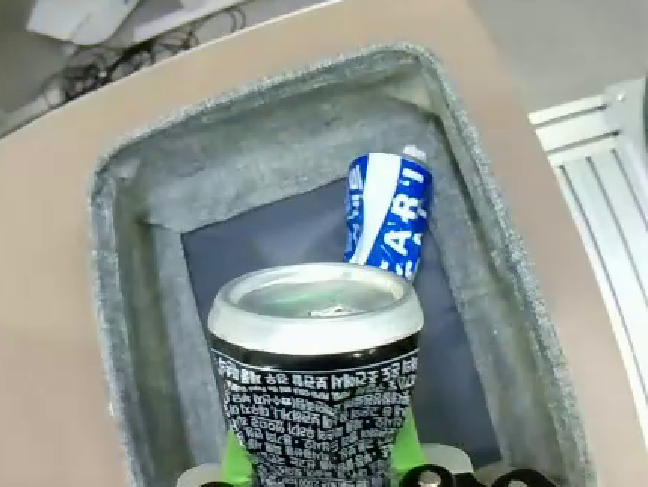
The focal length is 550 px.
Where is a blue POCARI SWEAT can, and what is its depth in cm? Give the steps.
Position in the image: (390, 183)
Edge pixels: (346, 210), (427, 212)
Size in pixels = √((427 − 346)² + (212 − 210)²) = 81 px
True size ≈ 4.8 cm
Depth = focal length × true size ÷ size in pixels = 550 × 4.8 ÷ 81 = 32.6 cm
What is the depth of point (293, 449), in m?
0.111
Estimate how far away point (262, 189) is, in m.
0.366
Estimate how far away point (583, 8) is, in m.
1.119
